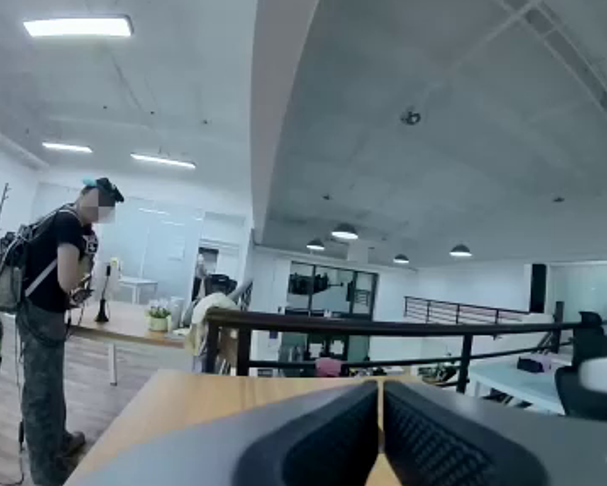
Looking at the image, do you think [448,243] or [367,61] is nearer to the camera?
[367,61]

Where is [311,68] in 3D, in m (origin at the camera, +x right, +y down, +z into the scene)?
(-0.006, -2.054, 2.742)

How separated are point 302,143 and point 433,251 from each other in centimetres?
470.5

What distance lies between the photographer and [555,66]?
145.5 centimetres

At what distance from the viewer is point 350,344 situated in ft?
26.080

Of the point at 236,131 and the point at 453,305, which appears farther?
the point at 453,305

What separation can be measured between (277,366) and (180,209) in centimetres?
527.6

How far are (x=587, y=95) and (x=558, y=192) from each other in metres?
2.518

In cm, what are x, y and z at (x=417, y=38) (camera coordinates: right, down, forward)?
(97.5, -203.9, 193.8)

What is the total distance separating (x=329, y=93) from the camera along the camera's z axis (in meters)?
3.067

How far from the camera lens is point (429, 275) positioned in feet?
21.600

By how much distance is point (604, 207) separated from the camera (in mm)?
2624

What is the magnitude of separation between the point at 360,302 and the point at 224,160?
5.009 m

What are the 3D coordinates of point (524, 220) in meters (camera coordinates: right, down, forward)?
(4.743, -0.555, 4.192)

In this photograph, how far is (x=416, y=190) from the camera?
190.88 inches

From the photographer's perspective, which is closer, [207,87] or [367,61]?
[367,61]

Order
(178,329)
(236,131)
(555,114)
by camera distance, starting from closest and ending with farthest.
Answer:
(178,329), (555,114), (236,131)

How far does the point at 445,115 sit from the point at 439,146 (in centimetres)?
70.2

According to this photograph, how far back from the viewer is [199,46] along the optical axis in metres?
2.884

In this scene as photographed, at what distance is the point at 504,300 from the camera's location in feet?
15.684

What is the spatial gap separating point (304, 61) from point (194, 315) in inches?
112.65

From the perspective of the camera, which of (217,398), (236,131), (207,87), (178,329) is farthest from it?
(236,131)

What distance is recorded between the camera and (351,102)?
3121 mm
